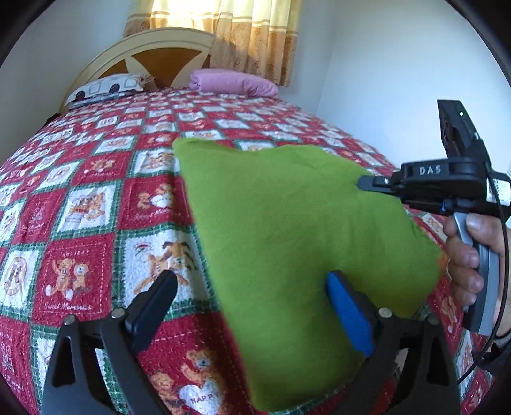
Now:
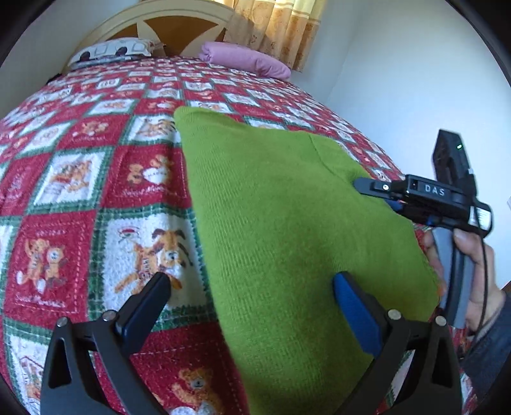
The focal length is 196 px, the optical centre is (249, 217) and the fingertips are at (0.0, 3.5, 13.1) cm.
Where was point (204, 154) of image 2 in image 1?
[201, 179]
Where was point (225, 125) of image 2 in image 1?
[218, 151]
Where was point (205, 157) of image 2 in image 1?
[202, 181]
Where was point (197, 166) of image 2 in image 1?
[196, 190]
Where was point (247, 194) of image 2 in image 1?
[241, 209]
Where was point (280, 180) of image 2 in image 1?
[272, 194]
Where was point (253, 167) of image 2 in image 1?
[246, 185]
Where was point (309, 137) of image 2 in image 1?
[298, 149]
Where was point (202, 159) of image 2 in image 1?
[200, 183]
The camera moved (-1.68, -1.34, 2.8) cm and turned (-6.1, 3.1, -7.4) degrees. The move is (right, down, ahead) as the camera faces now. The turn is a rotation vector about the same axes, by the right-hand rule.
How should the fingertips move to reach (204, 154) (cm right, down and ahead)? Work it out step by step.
Same point in image 1: (201, 179)
Lens distortion: small
With the camera's turn undone = (201, 179) rotated by (6.1, -3.1, 7.4) degrees = (195, 149)
Parallax in x = 195 - 204 = -9 px, too small to triangulate
Depth by eye ≈ 14.7 cm
Right of the camera ≈ -3.6 cm
Down from the camera ≈ -5.0 cm
Offset = (right, down, depth) - fingertips = (-3.6, -5.0, 14.7) - (0.0, 3.5, 13.1) = (-3.6, -8.5, 1.6) cm
Between the fingers? no
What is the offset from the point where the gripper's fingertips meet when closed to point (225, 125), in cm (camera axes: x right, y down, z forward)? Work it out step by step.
Same point in image 1: (218, 151)
Lens distortion: small
With the camera's turn undone = (218, 151) rotated by (6.1, -3.1, 7.4) degrees = (216, 122)
Parallax in x = 216 - 225 = -9 px, too small to triangulate
Depth by eye ≈ 19.7 cm
Right of the camera ≈ -2.6 cm
Down from the camera ≈ -10.1 cm
Offset = (right, down, depth) - fingertips = (-2.6, -10.1, 19.7) - (0.0, 3.5, 13.1) = (-2.6, -13.6, 6.6) cm
Between the fingers? no
